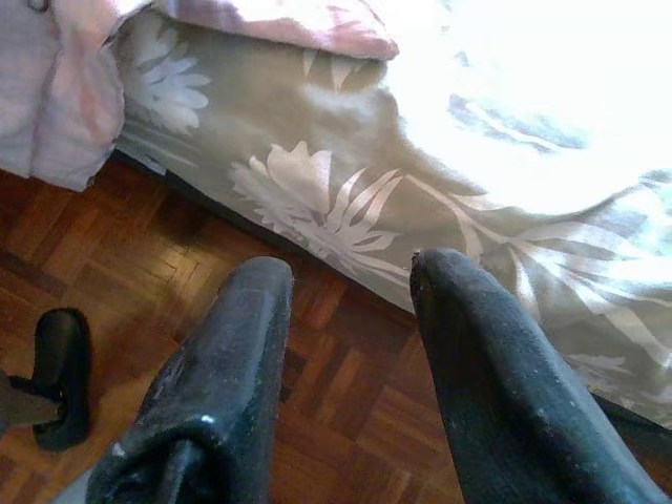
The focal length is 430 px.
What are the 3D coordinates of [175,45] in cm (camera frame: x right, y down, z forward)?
(-9.8, -12.7, 26.1)

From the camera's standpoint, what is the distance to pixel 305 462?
0.658 m

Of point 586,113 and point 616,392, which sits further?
point 616,392

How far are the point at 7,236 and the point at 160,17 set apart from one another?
1.892 ft

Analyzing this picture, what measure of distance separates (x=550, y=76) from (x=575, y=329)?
0.182 meters

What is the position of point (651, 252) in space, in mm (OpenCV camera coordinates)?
(212, 3, 275)

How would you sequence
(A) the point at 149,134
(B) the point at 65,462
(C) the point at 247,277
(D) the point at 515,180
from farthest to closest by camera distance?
(B) the point at 65,462 → (A) the point at 149,134 → (D) the point at 515,180 → (C) the point at 247,277

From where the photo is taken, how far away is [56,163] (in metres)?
0.366

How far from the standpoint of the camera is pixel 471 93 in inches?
10.61

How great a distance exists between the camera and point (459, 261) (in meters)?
0.089

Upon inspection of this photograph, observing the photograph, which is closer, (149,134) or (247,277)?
(247,277)

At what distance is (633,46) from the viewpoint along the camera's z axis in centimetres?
28.6

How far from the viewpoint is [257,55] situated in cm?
26.1

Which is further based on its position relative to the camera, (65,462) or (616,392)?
(65,462)

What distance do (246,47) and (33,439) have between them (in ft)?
2.199

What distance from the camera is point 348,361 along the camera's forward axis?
26.60 inches

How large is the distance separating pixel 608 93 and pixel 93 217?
2.245 ft

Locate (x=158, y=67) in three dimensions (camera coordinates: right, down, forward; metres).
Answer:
(-0.113, -0.117, 0.270)

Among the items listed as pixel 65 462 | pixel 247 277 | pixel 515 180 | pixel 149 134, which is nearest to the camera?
pixel 247 277

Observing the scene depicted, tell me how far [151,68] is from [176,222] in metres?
0.428

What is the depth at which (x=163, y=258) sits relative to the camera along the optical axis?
664 millimetres

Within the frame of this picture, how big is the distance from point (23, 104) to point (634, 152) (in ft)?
1.393

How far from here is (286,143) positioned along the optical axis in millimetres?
289
